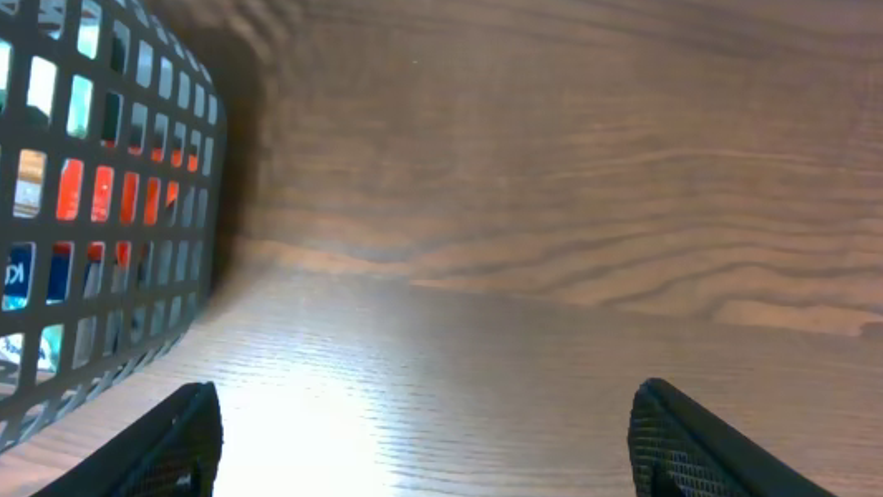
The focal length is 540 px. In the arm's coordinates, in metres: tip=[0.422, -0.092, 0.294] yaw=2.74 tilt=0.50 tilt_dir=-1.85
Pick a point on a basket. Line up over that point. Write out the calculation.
Basket: at (65, 120)
Spot straight below the gripper: (460, 304)
Gap right in the image: about -0.156 m
Gap up in the image: about 0.086 m
Image right, in the arm's axes = (cos(yaw), sin(yaw)) = (cos(2.74), sin(2.74)) = (-0.920, 0.391)
Image up, in the arm's axes = (-sin(yaw), cos(yaw)) = (-0.391, -0.920)
Move = gap right * image right + gap up * image up = -0.156 * (-0.920, 0.391) + 0.086 * (-0.391, -0.920) = (0.110, -0.140) m
Goal = tip + move = (0.422, -0.092) + (0.110, -0.140) = (0.532, -0.232) m
Length of the move = sqrt(0.110^2 + (-0.140)^2) = 0.178 m
Lined up already (within 0.02 m)? 0.178 >= 0.02, so no
